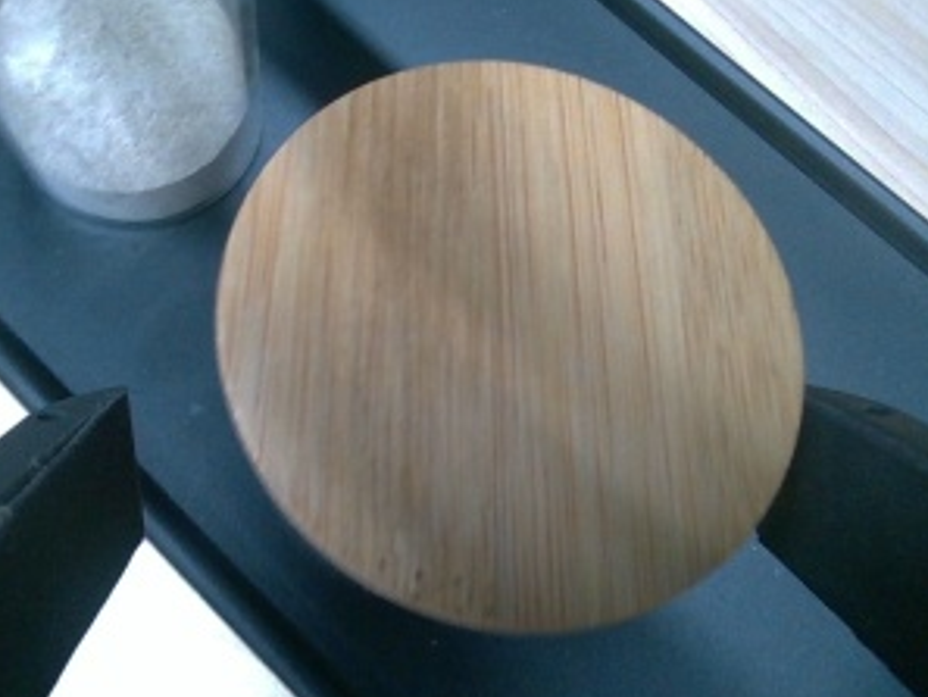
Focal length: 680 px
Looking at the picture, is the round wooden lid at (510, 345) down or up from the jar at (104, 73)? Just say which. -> down
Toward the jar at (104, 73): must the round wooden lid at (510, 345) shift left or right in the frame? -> left
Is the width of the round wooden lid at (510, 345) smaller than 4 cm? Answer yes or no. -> no
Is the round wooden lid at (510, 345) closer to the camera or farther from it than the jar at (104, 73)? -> closer
